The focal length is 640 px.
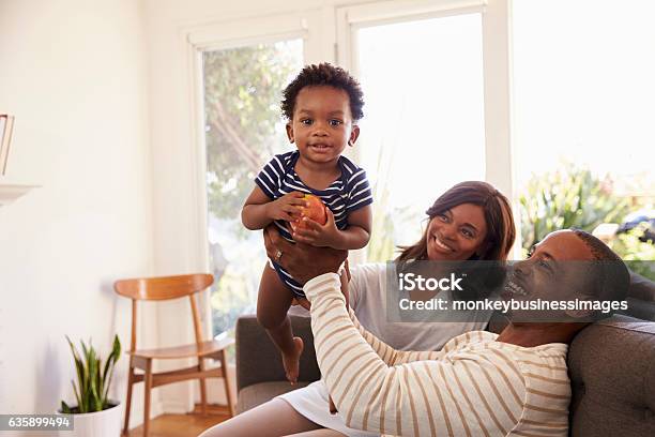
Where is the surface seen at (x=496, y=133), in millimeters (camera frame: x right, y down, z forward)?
(864, -436, 3307)

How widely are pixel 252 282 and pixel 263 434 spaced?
214 cm

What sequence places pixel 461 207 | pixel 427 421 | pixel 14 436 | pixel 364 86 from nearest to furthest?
pixel 427 421
pixel 461 207
pixel 14 436
pixel 364 86

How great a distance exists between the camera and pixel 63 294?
321 centimetres

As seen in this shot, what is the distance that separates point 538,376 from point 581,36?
2.95 metres

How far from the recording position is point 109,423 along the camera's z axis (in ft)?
9.83

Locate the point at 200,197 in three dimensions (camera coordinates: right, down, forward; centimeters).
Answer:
(-77, -13, 391)

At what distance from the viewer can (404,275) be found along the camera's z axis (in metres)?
2.19

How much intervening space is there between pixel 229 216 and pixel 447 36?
164 cm

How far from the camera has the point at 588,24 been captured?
3.62m

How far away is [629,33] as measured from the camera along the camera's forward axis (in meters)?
3.54

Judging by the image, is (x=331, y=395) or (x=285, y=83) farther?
(x=285, y=83)

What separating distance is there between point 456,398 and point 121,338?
9.27ft

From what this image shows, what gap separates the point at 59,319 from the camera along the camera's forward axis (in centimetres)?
318

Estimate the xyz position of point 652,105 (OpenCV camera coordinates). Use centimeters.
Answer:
(176, -61, 350)

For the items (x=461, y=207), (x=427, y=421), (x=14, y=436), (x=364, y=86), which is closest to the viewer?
(x=427, y=421)

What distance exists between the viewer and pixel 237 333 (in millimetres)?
2533

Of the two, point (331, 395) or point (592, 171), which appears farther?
point (592, 171)

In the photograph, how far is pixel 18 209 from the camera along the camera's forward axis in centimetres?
294

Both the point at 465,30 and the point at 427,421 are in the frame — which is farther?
the point at 465,30

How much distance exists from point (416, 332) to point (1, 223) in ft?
6.22

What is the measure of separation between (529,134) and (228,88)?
1858 millimetres

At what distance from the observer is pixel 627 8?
3.54 m
